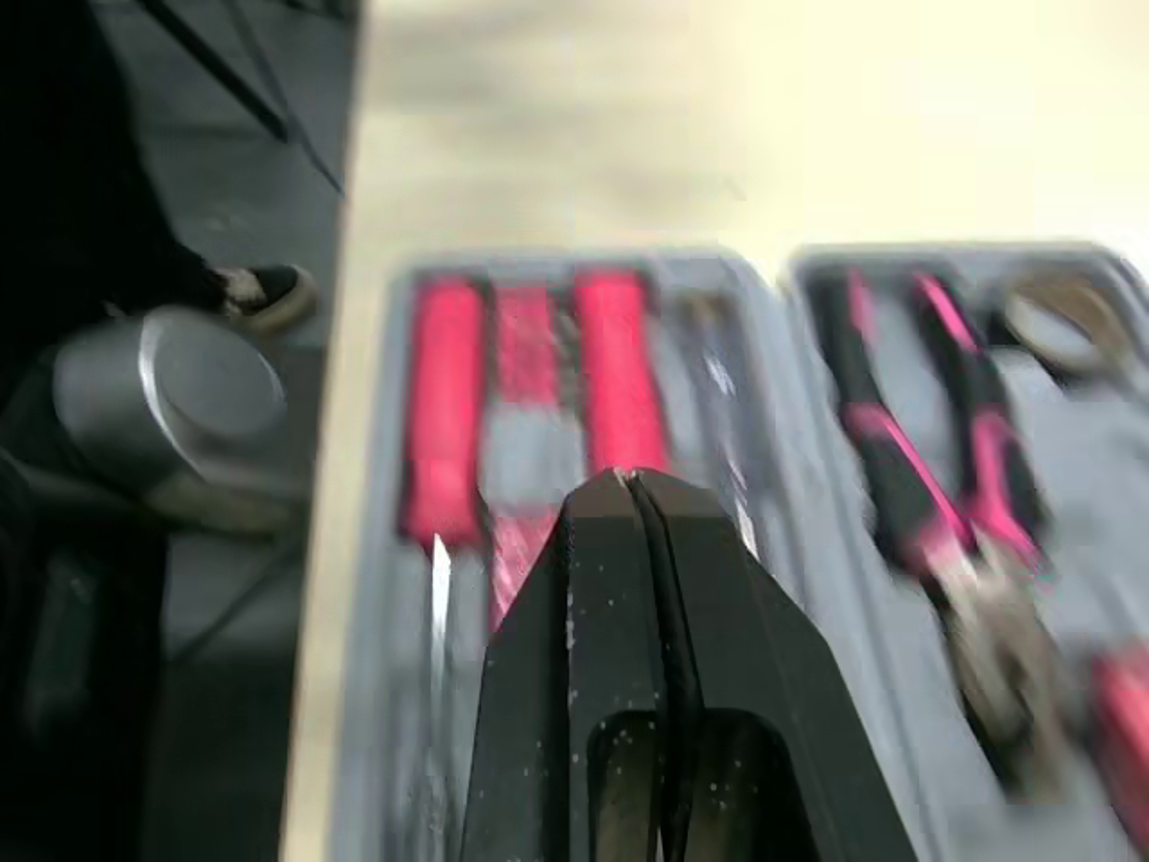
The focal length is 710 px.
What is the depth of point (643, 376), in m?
0.211
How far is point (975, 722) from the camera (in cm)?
16.2
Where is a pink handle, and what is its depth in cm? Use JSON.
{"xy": [449, 318], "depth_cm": 22.0}
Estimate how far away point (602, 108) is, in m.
0.301
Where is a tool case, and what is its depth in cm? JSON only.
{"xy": [799, 503], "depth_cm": 18.3}
